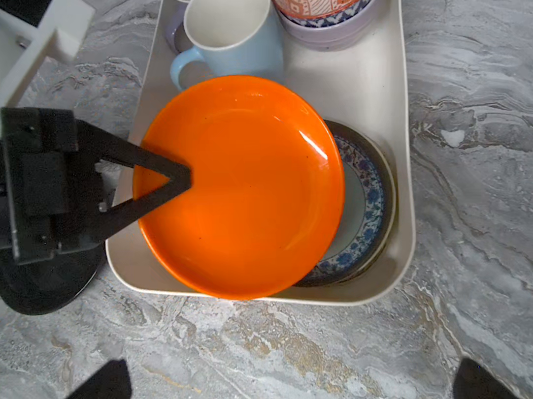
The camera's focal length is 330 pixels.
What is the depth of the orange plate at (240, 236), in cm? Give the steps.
Real span ~ 14.8 cm
Opposite edges: (238, 298), (246, 75)
Span in pixels = sqrt((246 - 238)**2 + (298 - 75)**2) = 223 px
Distance = focal length * real span / span in pixels = 330 * 14.8 / 223 = 21.9 cm
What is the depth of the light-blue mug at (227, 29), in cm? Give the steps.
Real span ~ 8.8 cm
Opposite edges: (186, 34), (279, 25)
Span in pixels = sqrt((279 - 186)**2 + (34 - 25)**2) = 93 px
Distance = focal length * real span / span in pixels = 330 * 8.8 / 93 = 31.2 cm
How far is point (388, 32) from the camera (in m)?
0.366
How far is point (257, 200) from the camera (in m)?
0.242
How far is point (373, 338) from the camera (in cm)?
28.6
